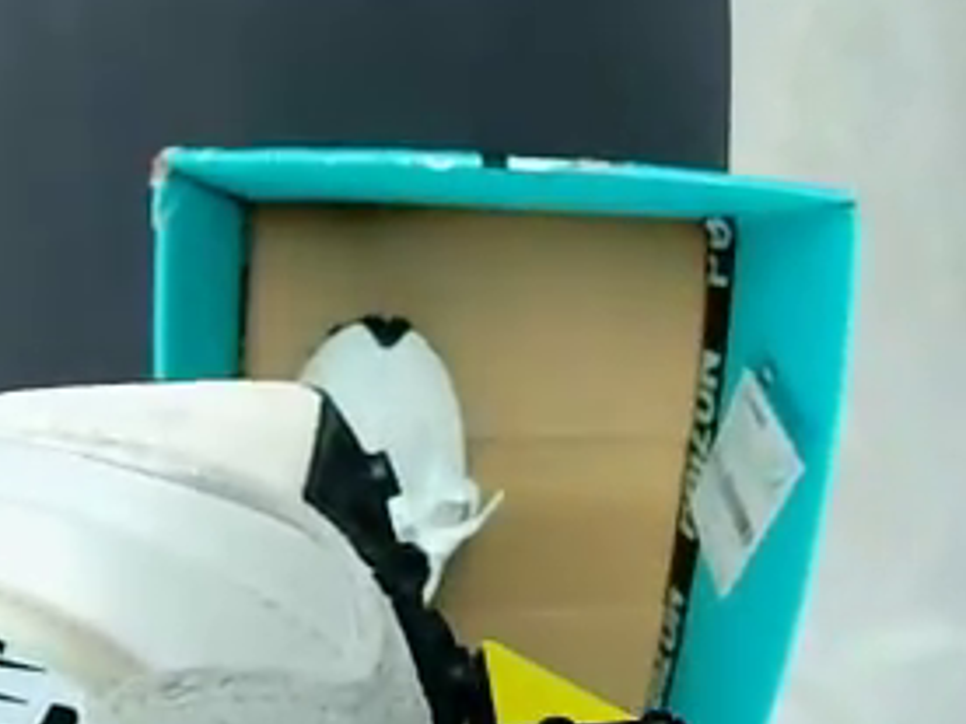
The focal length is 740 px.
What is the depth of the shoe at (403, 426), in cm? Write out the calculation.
Physical size: about 12.2 cm
Edge pixels: (344, 326), (468, 537)
Size in the image = sqrt((468 - 344)^2 + (537 - 326)^2) = 245 px
Depth = focal length * physical size / size in the image = 740 * 12.2 / 245 = 36.8 cm
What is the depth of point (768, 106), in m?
1.173
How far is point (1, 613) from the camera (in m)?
0.066
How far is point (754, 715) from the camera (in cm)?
32.5
